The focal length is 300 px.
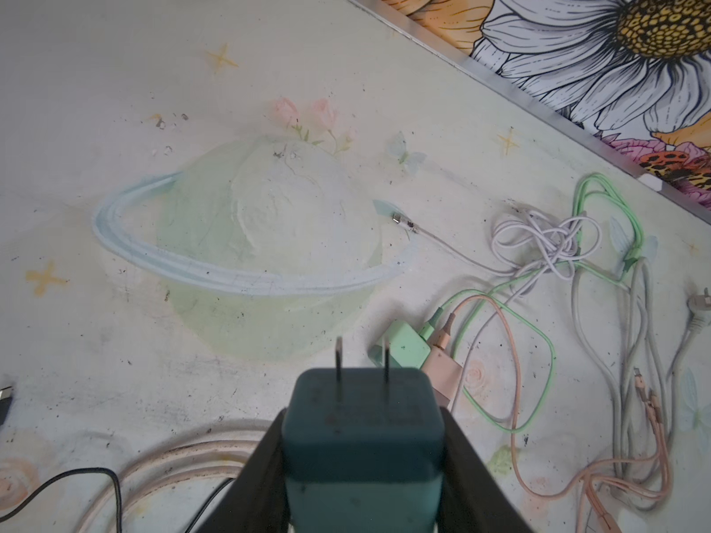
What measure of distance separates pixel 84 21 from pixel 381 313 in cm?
34.1

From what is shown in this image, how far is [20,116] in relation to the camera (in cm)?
22.9

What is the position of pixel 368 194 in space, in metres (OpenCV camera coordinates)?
(0.013, -0.069, 0.305)

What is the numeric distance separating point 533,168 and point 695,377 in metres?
0.395

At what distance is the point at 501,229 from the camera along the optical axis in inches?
13.58

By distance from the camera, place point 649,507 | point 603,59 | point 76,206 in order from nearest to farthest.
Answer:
point 76,206 → point 603,59 → point 649,507

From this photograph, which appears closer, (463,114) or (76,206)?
(76,206)

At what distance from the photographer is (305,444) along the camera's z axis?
0.244 feet

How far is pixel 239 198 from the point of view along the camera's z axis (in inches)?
10.62

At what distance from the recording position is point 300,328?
277 mm

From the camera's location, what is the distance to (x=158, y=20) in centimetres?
26.0

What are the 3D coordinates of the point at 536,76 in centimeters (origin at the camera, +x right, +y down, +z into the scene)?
(23.8, -23.3, 37.8)

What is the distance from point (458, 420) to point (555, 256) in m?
0.220

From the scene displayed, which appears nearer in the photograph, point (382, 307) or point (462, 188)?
point (382, 307)

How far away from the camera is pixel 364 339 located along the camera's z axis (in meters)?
0.293

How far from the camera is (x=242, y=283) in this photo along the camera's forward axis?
265 millimetres

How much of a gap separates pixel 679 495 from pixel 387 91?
2.062 feet
